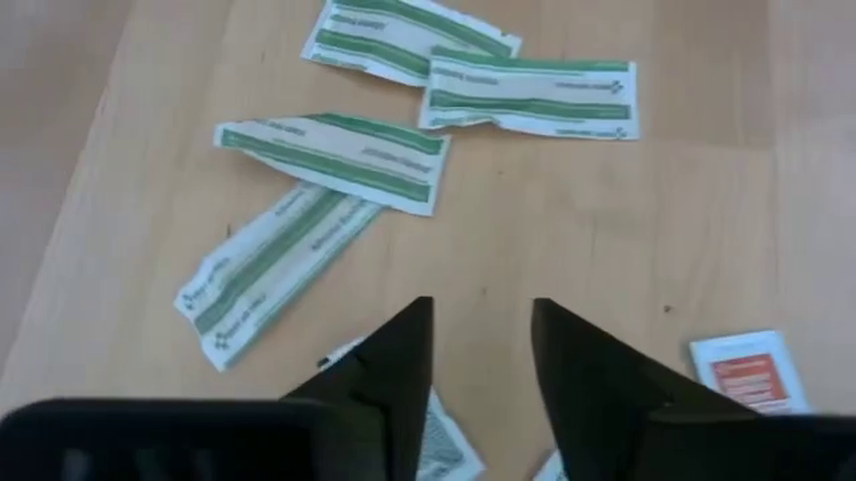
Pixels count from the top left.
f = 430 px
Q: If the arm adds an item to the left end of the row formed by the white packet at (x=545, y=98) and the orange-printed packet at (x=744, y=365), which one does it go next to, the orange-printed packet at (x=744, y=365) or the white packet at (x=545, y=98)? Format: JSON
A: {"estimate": "the white packet"}
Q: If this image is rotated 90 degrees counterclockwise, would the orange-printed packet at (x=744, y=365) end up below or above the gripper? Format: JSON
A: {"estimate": "above"}
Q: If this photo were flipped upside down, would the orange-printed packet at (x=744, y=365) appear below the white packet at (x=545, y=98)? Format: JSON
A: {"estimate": "no"}
